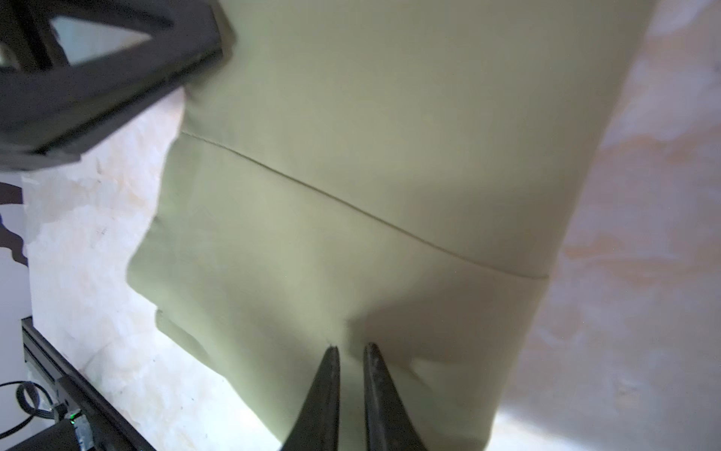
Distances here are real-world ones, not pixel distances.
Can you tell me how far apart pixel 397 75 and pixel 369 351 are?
91 millimetres

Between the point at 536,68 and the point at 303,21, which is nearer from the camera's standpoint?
the point at 536,68

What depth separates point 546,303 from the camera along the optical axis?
0.297ft

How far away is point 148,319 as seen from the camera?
0.768 ft

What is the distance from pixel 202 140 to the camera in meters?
0.128

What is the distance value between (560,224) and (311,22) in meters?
0.115

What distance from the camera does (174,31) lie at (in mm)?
101

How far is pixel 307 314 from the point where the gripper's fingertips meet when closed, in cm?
2.9

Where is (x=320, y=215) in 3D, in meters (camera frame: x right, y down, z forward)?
(-0.013, -0.002, 0.104)

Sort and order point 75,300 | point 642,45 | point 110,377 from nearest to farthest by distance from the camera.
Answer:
point 642,45 → point 110,377 → point 75,300

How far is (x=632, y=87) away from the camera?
0.252 feet

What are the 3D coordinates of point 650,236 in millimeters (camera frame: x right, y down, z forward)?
(91, 5, 77)

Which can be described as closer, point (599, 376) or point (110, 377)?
point (599, 376)

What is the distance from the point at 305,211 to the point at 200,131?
7.4 centimetres

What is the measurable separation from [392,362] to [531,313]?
2.07 inches

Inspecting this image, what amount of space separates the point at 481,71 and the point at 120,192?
0.313 m

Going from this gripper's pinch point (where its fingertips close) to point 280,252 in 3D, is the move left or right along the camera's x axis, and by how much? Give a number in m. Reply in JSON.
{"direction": "left", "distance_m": 0.033}

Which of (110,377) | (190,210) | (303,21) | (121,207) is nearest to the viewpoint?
(303,21)

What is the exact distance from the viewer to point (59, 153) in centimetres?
9.6

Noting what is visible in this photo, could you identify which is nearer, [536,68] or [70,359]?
[536,68]

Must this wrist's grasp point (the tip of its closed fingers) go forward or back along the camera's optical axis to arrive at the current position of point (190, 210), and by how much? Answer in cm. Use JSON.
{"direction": "forward", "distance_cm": 3.9}

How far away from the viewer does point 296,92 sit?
0.345 feet

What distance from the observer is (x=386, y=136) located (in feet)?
0.302

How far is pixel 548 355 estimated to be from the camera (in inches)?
3.59

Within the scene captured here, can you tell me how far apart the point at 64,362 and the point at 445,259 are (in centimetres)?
55.5

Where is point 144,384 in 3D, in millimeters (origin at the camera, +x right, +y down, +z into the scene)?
(-205, 150, 247)

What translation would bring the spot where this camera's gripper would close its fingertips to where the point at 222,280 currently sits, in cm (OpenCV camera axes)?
(-6.5, -2.3, 3.0)
